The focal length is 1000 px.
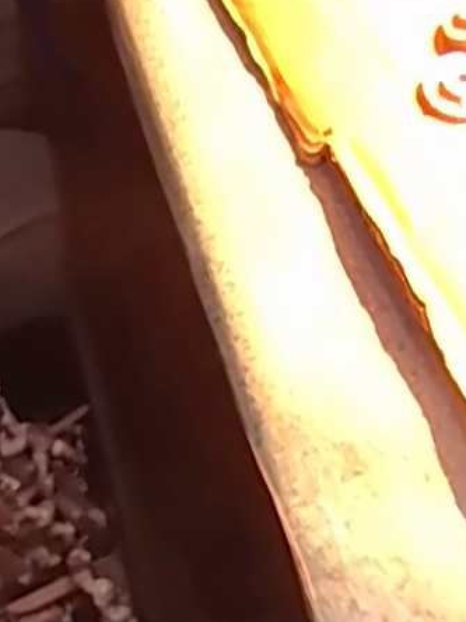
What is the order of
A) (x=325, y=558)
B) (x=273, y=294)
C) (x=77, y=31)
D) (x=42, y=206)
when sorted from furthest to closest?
(x=77, y=31) → (x=42, y=206) → (x=273, y=294) → (x=325, y=558)

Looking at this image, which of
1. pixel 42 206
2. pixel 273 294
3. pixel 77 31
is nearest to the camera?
pixel 273 294

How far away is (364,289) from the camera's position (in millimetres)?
306

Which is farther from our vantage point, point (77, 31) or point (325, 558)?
point (77, 31)

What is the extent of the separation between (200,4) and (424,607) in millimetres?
251

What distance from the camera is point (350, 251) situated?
31.3cm

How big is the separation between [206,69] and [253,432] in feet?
0.498

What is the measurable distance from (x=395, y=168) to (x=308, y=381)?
8.3 cm

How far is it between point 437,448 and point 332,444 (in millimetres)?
29

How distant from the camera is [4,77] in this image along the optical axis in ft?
2.480

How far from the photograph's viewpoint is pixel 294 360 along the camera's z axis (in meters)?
0.291

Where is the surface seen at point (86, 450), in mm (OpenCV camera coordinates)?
(-86, 83, 592)

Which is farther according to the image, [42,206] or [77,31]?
[77,31]

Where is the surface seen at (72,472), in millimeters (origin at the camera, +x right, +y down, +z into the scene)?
(-93, 94, 580)

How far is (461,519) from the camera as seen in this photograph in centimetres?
25.4

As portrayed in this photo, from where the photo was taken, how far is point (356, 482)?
0.266 metres

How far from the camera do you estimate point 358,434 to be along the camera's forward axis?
0.892ft

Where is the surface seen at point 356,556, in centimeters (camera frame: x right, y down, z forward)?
(3.2, 6.3, 25.1)

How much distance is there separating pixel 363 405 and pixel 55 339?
0.357 meters

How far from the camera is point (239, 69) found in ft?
1.205

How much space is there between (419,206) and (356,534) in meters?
0.111

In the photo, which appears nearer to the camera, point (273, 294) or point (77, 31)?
point (273, 294)

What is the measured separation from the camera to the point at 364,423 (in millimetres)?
274
